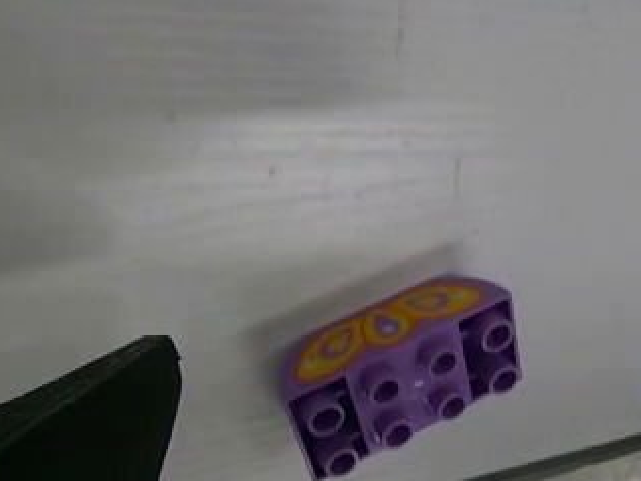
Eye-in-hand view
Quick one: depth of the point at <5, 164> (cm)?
16.0
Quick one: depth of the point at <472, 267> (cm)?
21.4
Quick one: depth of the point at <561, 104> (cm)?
19.9
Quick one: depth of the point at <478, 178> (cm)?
20.1
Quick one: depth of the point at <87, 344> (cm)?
18.3
